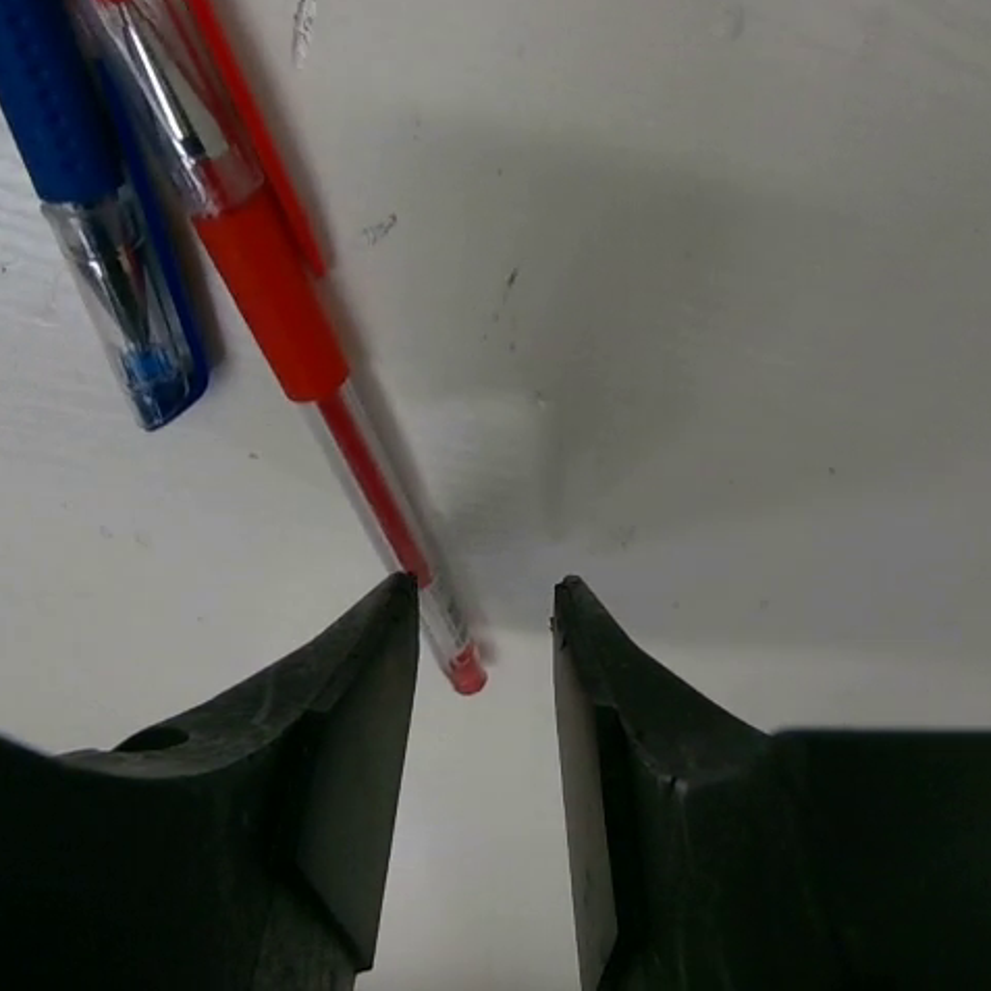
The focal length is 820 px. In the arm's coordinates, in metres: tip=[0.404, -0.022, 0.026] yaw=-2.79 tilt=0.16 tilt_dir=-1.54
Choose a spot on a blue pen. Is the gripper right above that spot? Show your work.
Blue pen: at (115, 248)
Spot straight below the gripper: (482, 557)
Offset right in the picture ≈ -0.044 m
Offset up in the picture ≈ 0.067 m
Picture right, in the arm's axes = (cos(yaw), sin(yaw)) = (cos(-2.79), sin(-2.79)) = (-0.939, -0.344)
Picture up, in the arm's axes = (-sin(yaw), cos(yaw)) = (0.344, -0.939)
Move = offset right × picture right + offset up × picture up = -0.044 × (-0.939, -0.344) + 0.067 × (0.344, -0.939) = (0.064, -0.048) m
New position = tip + move = (0.404, -0.022) + (0.064, -0.048) = (0.468, -0.070) m
Distance to move = √(0.064² + (-0.048)²) = 0.080 m
Lined up (within 0.02 m)? 0.080 ≥ 0.02, so no
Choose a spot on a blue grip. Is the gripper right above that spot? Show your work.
Blue grip: at (23, 36)
Spot straight below the gripper: (482, 557)
Offset right in the picture ≈ -0.046 m
Offset up in the picture ≈ 0.092 m
Picture right, in the arm's axes = (cos(yaw), sin(yaw)) = (cos(-2.79), sin(-2.79)) = (-0.939, -0.344)
Picture up, in the arm's axes = (-sin(yaw), cos(yaw)) = (0.344, -0.939)
Move = offset right × picture right + offset up × picture up = -0.046 × (-0.939, -0.344) + 0.092 × (0.344, -0.939) = (0.075, -0.071) m
New position = tip + move = (0.404, -0.022) + (0.075, -0.071) = (0.479, -0.093) m
Distance to move = √(0.075² + (-0.071)²) = 0.103 m
Lined up (within 0.02 m)? 0.103 ≥ 0.02, so no
